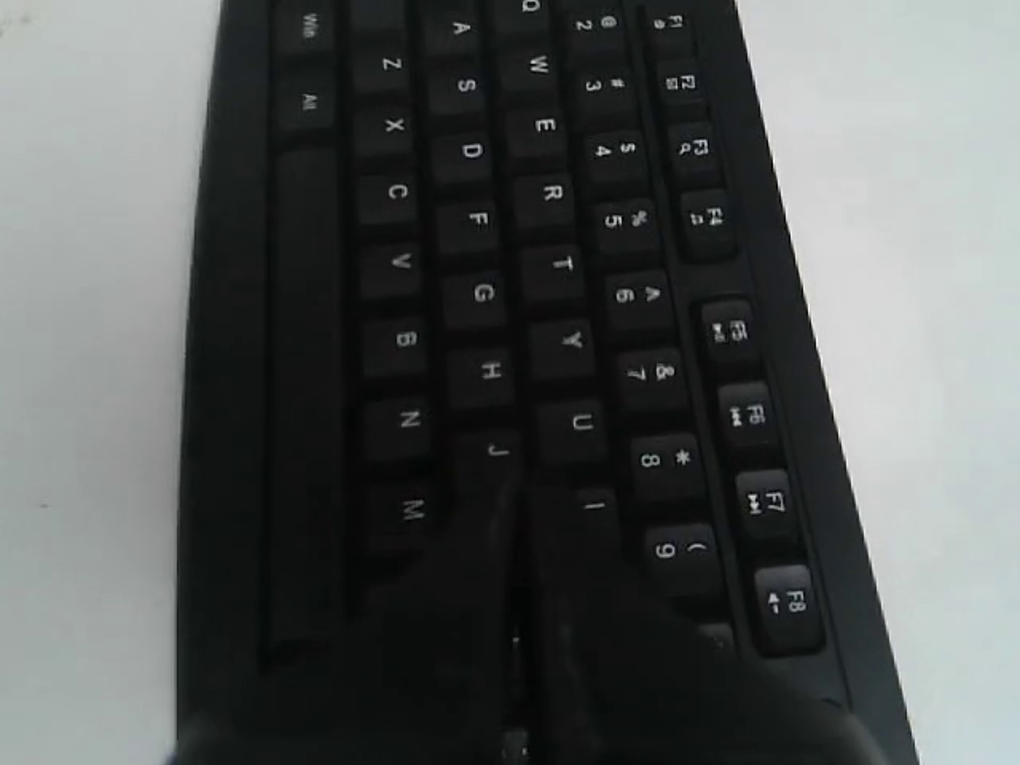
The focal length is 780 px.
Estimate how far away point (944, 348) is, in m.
0.187
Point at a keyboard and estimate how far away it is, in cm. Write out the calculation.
Position in the image: (480, 239)
Edges: (188, 370), (823, 381)
Span in pixels = √((823 - 188)² + (381 - 370)²) = 635 px
Actual span ≈ 14.2 cm
Distance = focal length × actual span / span in pixels = 780 × 14.2 / 635 = 17.4 cm
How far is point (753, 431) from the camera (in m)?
0.165
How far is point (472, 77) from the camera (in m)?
0.199
